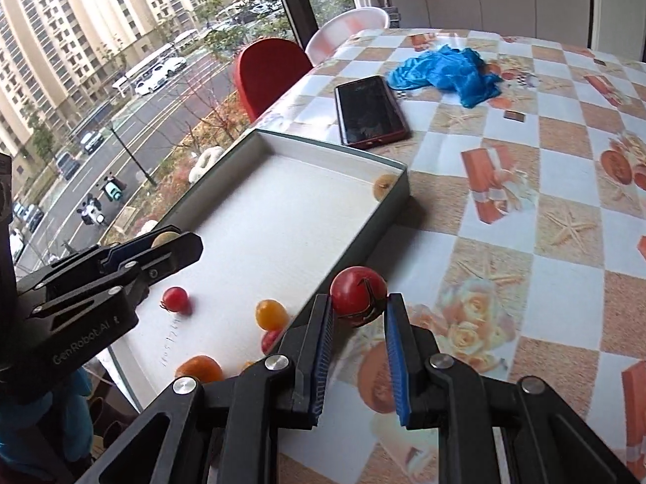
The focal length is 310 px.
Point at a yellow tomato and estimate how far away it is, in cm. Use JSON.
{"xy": [271, 313], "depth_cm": 20.6}
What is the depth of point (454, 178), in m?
0.272
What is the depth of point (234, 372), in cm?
19.9
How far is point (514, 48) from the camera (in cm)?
42.9
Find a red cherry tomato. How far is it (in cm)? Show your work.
Location: (357, 289)
Edge pixels: (351, 266), (367, 323)
Span in pixels = √((367 − 351)² + (323 − 266)²) = 59 px
Physical span ≈ 2.3 cm
Depth = focal length × physical span / span in pixels = 310 × 2.3 / 59 = 12.1 cm
